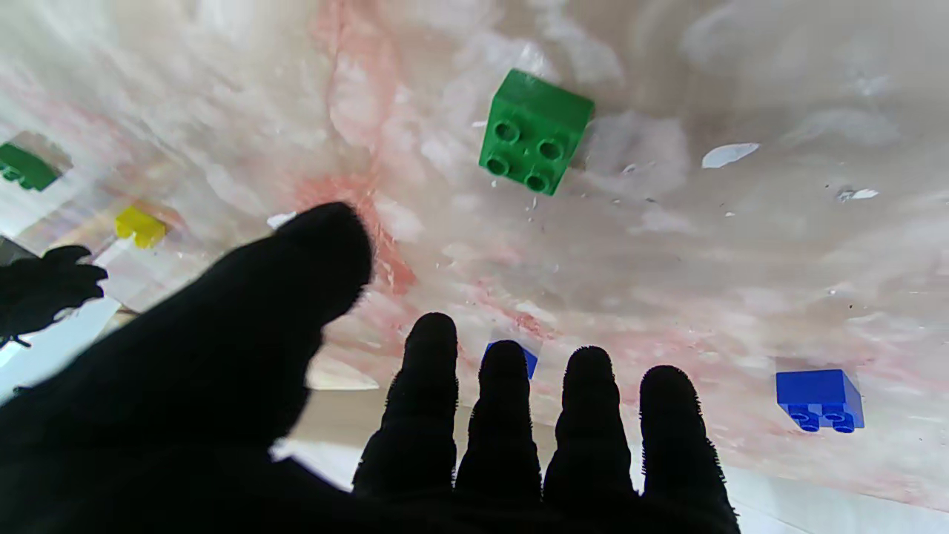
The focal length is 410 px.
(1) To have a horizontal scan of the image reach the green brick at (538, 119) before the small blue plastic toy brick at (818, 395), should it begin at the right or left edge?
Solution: left
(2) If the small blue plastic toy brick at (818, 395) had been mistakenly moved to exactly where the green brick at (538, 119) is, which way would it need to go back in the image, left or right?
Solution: right
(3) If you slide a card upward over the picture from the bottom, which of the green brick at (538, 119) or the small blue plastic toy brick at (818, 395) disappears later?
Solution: the green brick
